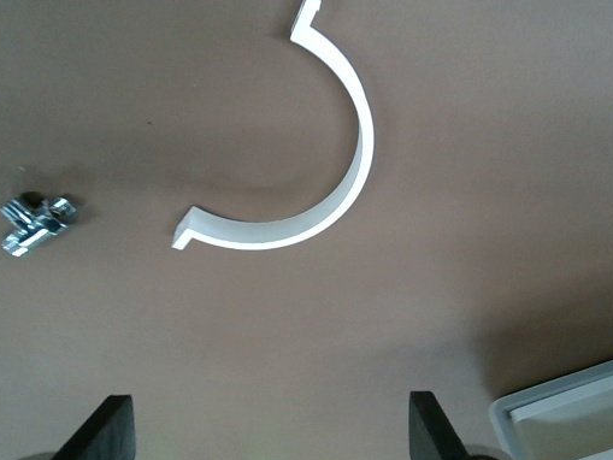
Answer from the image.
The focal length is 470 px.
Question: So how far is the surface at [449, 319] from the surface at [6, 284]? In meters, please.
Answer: 0.382 meters

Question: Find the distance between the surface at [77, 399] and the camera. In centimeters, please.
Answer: 47.3 centimeters

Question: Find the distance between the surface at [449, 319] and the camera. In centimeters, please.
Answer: 42.1 centimeters

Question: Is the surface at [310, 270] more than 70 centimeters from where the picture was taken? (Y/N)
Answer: N

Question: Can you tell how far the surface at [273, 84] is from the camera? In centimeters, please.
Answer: 29.6 centimeters

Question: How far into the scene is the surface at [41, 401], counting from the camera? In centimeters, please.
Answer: 47.4 centimeters

